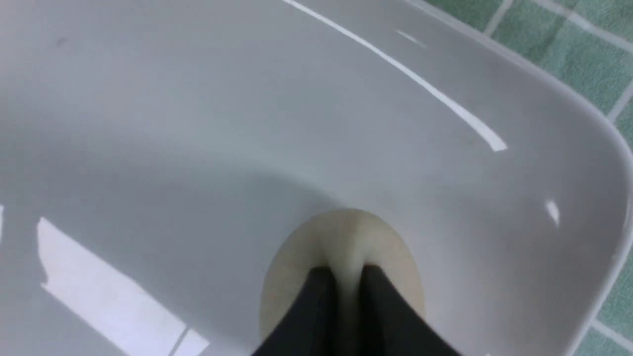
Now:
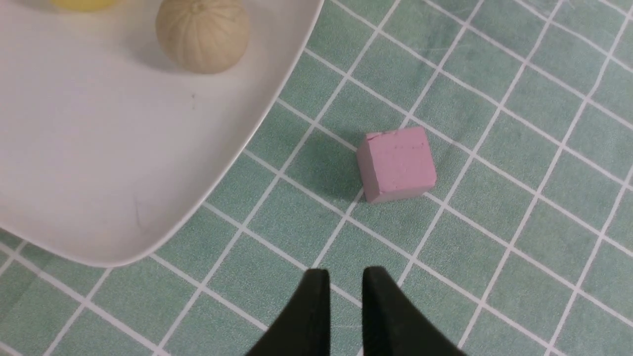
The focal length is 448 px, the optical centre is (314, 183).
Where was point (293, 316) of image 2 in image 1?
on the gripper
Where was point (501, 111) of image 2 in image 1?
out of view
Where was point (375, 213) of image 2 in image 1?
out of view
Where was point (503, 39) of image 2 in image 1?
out of view
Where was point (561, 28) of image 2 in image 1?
out of view
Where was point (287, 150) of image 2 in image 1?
out of view
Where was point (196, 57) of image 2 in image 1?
out of view
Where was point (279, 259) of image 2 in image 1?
out of view
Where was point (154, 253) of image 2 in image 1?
out of view
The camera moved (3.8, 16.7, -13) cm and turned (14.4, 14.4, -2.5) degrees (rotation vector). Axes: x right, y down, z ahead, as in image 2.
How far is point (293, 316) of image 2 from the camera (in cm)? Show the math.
Same point in image 1: it moves with the camera, so can't triangulate
Depth ≈ 8.8 cm
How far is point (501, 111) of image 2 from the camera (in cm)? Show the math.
Same point in image 1: out of view, so can't triangulate
Depth ≈ 28.5 cm
